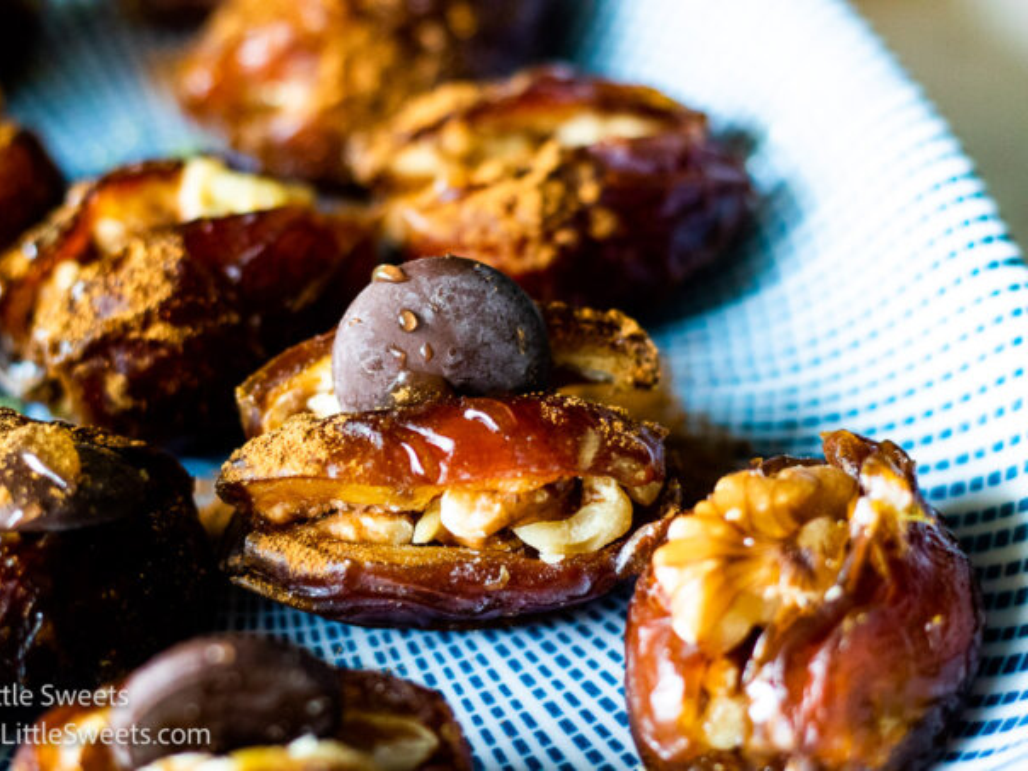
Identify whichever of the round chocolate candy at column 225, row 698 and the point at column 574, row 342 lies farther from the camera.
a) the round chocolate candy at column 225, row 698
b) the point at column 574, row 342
b
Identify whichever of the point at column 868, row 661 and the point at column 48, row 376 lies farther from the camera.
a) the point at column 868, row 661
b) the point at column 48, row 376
b
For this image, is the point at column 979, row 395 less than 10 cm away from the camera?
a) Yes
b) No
b
